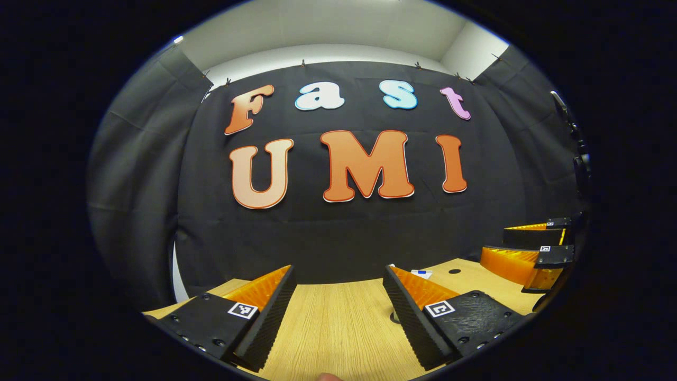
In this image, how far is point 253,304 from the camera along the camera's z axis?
6.5 centimetres

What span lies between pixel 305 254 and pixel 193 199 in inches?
21.06

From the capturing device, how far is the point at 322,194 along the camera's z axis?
0.552 metres

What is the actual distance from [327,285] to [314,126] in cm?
65.3

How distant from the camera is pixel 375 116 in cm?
60.4

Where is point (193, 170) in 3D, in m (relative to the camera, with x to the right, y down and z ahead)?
(-0.624, -0.114, 0.537)

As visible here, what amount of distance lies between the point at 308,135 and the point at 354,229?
41.2 centimetres

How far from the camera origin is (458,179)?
0.583 m

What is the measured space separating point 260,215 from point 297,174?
203mm

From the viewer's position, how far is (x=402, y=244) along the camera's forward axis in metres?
0.541

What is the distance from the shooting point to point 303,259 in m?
0.523

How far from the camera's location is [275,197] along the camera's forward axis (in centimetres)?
54.2

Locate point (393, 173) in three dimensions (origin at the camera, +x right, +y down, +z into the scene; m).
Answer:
(0.201, -0.079, 0.569)

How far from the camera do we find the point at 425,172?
0.579 meters

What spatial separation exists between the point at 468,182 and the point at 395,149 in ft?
1.269

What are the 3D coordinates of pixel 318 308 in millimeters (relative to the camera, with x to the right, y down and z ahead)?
(-50, 350, 351)

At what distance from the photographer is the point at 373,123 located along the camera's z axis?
598 mm

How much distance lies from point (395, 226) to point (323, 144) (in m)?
0.413
